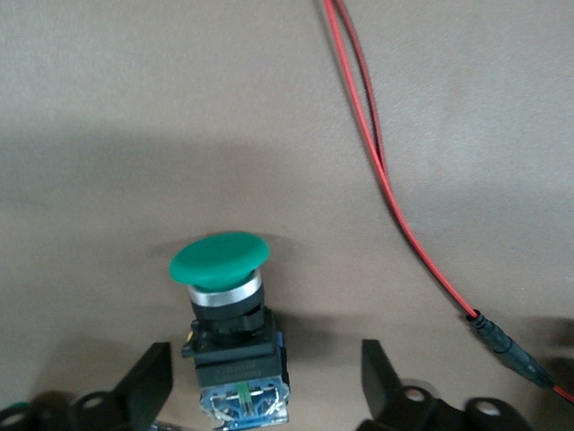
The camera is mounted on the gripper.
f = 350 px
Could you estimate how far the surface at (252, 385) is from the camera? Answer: 5.5 inches
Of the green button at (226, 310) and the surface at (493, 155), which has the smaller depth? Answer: The green button at (226, 310)
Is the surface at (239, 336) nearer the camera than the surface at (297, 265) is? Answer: Yes
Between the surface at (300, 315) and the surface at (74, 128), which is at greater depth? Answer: The surface at (300, 315)
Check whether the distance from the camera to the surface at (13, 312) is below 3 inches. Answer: No
